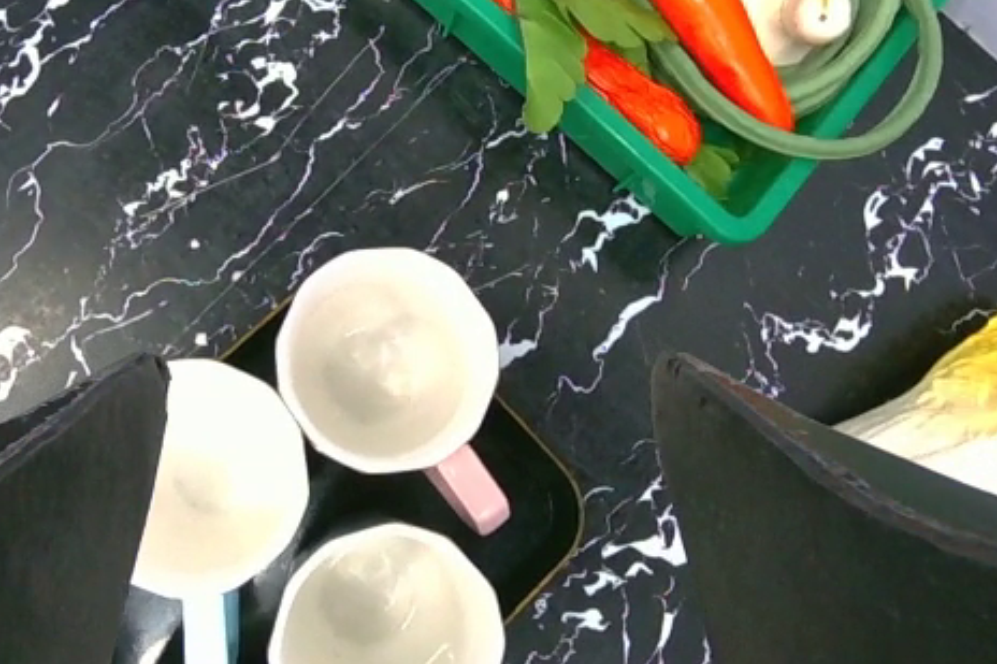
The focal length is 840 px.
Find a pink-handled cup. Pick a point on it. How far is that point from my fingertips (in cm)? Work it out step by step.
Where the fingertips would meet: pixel (411, 379), depth ≈ 14.9 cm
Pink-handled cup: pixel (385, 355), depth ≈ 35.4 cm
Ahead = object depth - fingertip depth = 35.4 - 14.9 = 20.5 cm
Right of the fingertips ≈ -1.3 cm
Down from the fingertips ≈ 1.7 cm
Straight-line distance = √(ahead² + right² + down²) = √(20.5² + (-1.3)² + 1.7²) = 20.6 cm
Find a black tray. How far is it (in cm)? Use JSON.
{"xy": [525, 555], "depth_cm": 41.3}
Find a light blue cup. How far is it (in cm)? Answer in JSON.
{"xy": [228, 501], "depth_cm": 30.0}
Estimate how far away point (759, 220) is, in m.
0.402
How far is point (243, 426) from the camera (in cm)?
30.3
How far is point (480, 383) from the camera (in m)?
0.317
